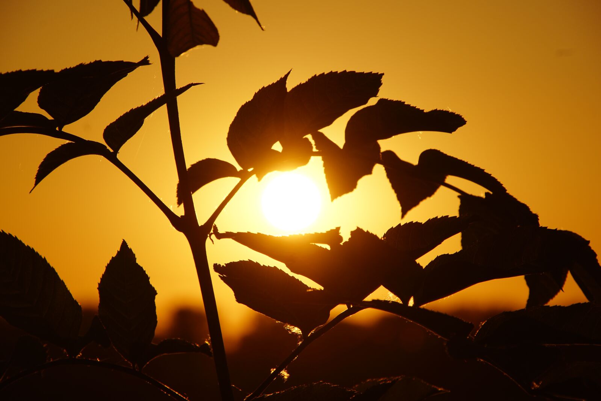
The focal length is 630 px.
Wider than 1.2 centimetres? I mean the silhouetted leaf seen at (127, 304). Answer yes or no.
yes
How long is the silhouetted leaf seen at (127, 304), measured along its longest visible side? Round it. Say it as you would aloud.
six centimetres
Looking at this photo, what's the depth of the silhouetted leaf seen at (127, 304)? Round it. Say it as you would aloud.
thirty-three centimetres
